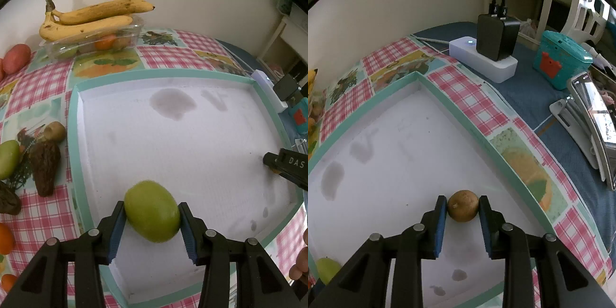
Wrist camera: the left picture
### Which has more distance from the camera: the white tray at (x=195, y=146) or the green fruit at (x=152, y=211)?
The farther one is the white tray.

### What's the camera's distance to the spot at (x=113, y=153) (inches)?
Close to 5.5 inches.

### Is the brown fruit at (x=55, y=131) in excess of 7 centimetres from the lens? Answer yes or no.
yes

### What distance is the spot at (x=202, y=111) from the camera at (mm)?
Somewhere near 176 millimetres.

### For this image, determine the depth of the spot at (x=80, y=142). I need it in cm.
The spot at (x=80, y=142) sits about 13.1 centimetres away.

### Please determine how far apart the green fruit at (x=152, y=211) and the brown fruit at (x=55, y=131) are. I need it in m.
About 0.122 metres, straight-line.

